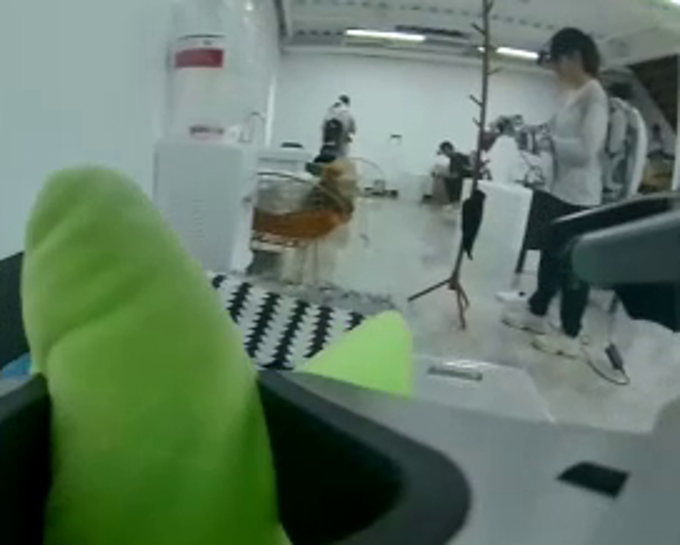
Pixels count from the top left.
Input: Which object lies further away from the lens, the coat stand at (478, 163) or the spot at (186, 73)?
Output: Probably the coat stand at (478, 163).
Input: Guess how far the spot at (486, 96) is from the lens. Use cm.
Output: Around 208.3 centimeters.
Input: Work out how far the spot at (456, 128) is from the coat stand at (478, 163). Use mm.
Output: My estimate is 4876 millimeters.
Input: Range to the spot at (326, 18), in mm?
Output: Depth: 5199 millimeters.
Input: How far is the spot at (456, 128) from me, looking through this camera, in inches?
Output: The depth is 258.2 inches.
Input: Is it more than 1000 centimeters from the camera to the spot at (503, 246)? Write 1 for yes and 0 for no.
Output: 0
